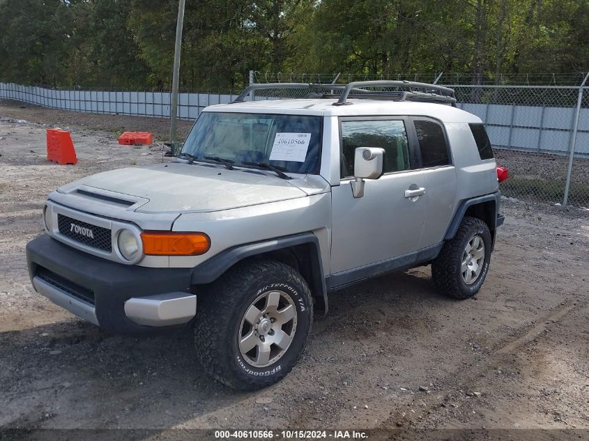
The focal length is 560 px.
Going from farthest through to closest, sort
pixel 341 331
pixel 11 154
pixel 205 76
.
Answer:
pixel 205 76 > pixel 11 154 > pixel 341 331

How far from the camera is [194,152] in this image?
193 inches

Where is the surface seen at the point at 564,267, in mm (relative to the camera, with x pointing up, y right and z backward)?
(-586, 3335, -6910)

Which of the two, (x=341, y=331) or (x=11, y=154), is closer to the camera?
(x=341, y=331)

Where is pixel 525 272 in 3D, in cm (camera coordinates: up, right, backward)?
(-63, 277, -670)

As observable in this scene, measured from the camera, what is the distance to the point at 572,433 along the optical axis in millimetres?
3457

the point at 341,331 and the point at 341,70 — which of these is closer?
the point at 341,331

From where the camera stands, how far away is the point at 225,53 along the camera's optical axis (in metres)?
38.0

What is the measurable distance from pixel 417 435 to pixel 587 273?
4.37 m

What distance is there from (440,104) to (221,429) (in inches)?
159

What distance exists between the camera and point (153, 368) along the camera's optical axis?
13.3ft

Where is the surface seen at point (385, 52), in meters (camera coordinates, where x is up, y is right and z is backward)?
(8.77, 4.73, -29.19)

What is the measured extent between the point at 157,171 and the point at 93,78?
66.1 meters

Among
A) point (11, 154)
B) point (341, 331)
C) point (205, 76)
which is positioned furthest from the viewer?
point (205, 76)

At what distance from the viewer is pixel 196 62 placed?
3912 centimetres

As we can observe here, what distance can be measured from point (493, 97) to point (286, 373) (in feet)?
57.5

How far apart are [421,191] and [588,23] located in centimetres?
2163

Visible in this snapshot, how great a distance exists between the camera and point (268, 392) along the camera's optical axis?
3.77 meters

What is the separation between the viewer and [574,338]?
488 centimetres

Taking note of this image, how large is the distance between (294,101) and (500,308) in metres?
2.87

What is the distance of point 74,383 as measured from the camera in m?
3.80

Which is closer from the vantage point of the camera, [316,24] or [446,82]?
[446,82]

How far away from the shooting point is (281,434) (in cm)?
333
